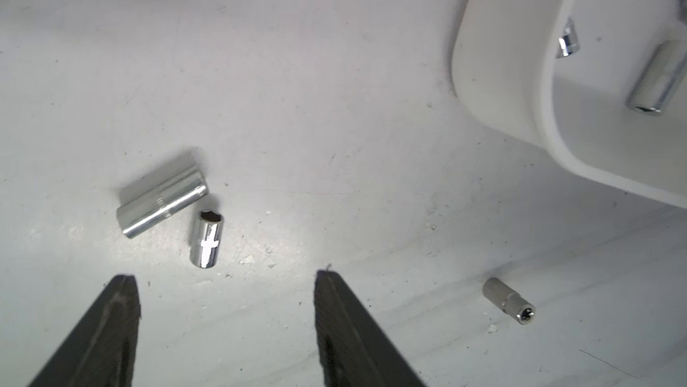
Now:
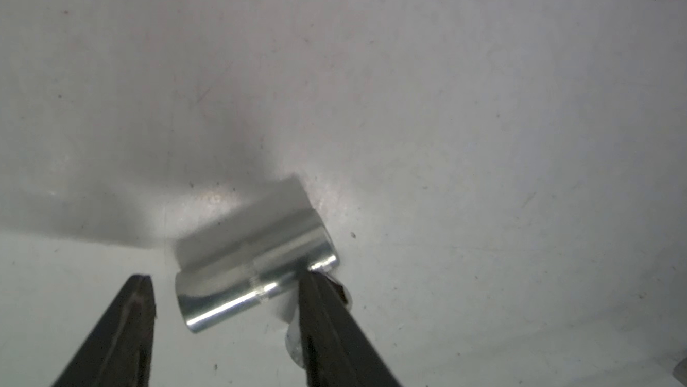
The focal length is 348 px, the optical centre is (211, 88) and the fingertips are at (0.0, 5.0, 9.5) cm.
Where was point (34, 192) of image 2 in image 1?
[37, 159]
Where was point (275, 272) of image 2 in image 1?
[173, 199]
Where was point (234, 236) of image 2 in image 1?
[151, 184]
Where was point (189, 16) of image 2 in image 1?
[119, 60]
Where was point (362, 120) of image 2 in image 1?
[217, 112]
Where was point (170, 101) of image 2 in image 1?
[110, 104]
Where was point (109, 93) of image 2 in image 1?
[78, 101]
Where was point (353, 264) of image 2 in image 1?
[229, 204]
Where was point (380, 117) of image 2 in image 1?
[228, 110]
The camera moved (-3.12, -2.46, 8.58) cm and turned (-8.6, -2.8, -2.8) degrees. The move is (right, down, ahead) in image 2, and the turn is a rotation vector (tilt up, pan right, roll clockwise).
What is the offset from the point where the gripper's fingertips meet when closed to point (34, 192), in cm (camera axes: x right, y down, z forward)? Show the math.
Same point in image 1: (37, 159)
Lens distortion: small
Without the rotation = (37, 159) rotated by (8.6, 2.8, 2.8) degrees = (59, 97)
Disparity in y = 97 − 192 = -95 px
Pixels from centre = 97 − 88 = 9 px
Depth = (focal length × move down − pixels from centre × move ahead) ÷ disparity = (348 × (-2.46) − 9 × 8.58) ÷ (-95) = (-856.08 − 77.22) ÷ (-95) = -933.3 ÷ (-95) = 9.8 cm
Right of the camera = (x − centre x) × depth ÷ focal length = (34 − 211) × 9.8 ÷ 348 = -5.0 cm
Down from the camera = (y − centre y) × depth ÷ focal length = (192 − 88) × 9.8 ÷ 348 = 2.9 cm
From the fingertips = (right, down, depth) − fingertips = (-5.0, 2.9, 9.8) − (0.0, 5.0, 9.5) = (-5.0, -2.1, 0.3) cm
Would closing now pinch that exact spot? no
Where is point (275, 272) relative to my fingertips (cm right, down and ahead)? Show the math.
Same point in image 1: (173, 199)
Lens distortion: small
Without the rotation = (173, 199) rotated by (8.6, 2.8, 2.8) degrees = (187, 142)
Disparity in y = 142 − 272 = -130 px
Pixels from centre = 142 − 88 = 54 px
Depth = (focal length × move down − pixels from centre × move ahead) ÷ disparity = (348 × (-2.46) − 54 × 8.58) ÷ (-130) = (-856.08 − 463.32) ÷ (-130) = -1319.4 ÷ (-130) = 10.1 cm
Right of the camera ≈ 1.8 cm
Down from the camera ≈ 5.0 cm
From the fingertips = (right, down, depth) − fingertips = (1.8, 5.0, 10.1) − (0.0, 5.0, 9.5) = (1.8, 0.0, 0.6) cm
Would closing now pinch that exact spot? maybe
